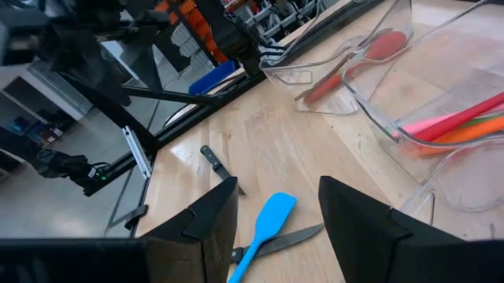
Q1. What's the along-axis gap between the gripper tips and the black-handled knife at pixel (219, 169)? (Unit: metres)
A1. 0.330 meters

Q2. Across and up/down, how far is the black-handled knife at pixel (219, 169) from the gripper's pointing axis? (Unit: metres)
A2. 0.075 meters to the left, then 0.158 meters down

